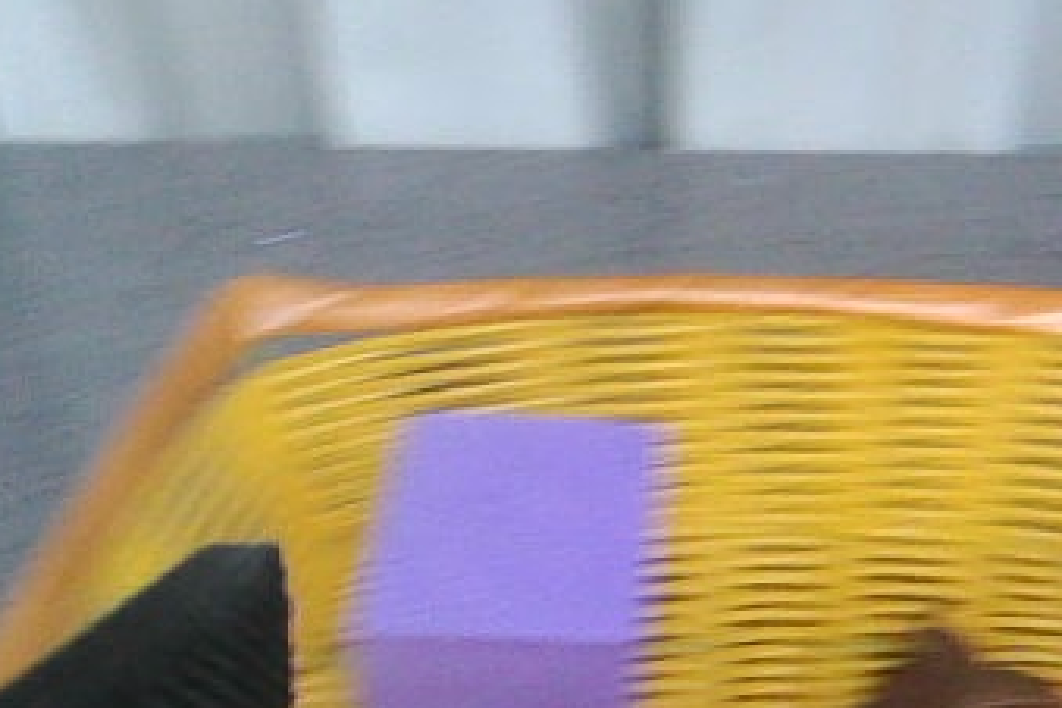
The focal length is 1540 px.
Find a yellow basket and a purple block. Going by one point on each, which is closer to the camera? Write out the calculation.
Yellow basket: pixel (1047, 468), depth ~ 41.5 cm
Purple block: pixel (509, 546), depth ~ 33.6 cm
Compare the depths: 33.6 < 41.5
Answer: purple block
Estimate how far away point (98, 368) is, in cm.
49.6
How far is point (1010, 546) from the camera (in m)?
0.415
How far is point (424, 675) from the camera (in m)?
0.327
